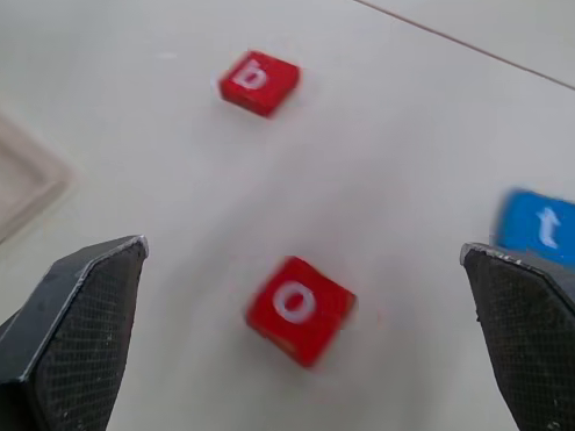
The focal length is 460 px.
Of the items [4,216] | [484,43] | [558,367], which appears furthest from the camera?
[484,43]

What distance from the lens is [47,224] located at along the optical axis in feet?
0.62

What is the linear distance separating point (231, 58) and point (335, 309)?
15.1 centimetres

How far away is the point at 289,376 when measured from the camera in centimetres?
15.0

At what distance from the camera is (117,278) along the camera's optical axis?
0.276ft

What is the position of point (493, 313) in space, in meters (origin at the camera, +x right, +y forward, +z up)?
(0.040, 0.092, -0.019)

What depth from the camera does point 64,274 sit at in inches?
2.79

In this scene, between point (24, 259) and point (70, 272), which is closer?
point (70, 272)

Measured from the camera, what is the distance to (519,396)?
0.265 ft

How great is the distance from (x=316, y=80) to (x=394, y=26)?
2.46 inches

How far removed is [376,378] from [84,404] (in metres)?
0.10

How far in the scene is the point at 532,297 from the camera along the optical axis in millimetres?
78

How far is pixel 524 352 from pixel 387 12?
0.767 ft

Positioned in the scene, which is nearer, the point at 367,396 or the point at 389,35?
the point at 367,396

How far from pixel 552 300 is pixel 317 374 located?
0.09m

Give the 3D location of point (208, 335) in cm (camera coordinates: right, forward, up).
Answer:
(-2.7, 15.6, -4.2)

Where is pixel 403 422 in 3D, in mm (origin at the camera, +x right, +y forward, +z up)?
(35, 136, -62)

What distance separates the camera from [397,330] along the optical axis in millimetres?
156

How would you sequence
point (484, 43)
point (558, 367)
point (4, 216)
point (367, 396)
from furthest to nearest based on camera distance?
point (484, 43) > point (4, 216) > point (367, 396) > point (558, 367)

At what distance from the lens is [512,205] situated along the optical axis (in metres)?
0.18

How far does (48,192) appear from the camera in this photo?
0.649 ft

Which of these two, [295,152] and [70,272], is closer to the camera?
[70,272]

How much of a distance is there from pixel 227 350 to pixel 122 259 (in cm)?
7.7
